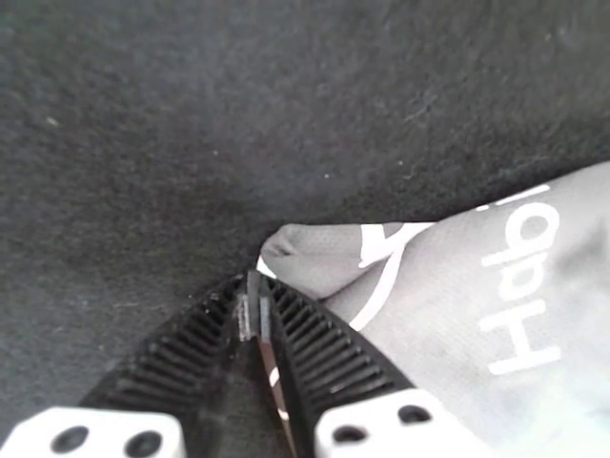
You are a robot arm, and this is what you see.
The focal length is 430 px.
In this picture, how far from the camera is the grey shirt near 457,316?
About 14.6 cm.
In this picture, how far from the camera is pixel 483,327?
About 14.8 cm.
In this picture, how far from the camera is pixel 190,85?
About 11.2 cm.
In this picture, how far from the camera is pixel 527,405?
About 15.7 cm.
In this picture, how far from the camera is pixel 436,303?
About 14.5 cm.
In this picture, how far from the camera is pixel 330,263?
About 13.8 cm.
